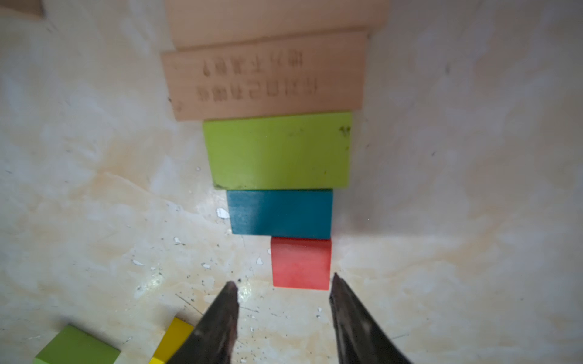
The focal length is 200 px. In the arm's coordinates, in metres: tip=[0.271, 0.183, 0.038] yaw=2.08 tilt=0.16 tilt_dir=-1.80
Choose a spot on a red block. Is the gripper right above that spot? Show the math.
Red block: at (301, 263)
Going straight down, the gripper lands at: (289, 269)
Offset right in the picture ≈ 0.007 m
Offset up in the picture ≈ 0.004 m
Picture right, in the arm's axes = (cos(yaw), sin(yaw)) = (cos(2.08), sin(2.08)) = (-0.487, 0.873)
Picture up, in the arm's axes = (-sin(yaw), cos(yaw)) = (-0.873, -0.487)
Move = offset right * picture right + offset up * picture up = 0.007 * (-0.487, 0.873) + 0.004 * (-0.873, -0.487) = (-0.007, 0.004) m
New position = tip + move = (0.271, 0.183) + (-0.007, 0.004) = (0.264, 0.187) m
Length of the move = sqrt((-0.007)^2 + 0.004^2) = 0.008 m
Lined up (within 0.02 m)? 0.008 < 0.02, so yes
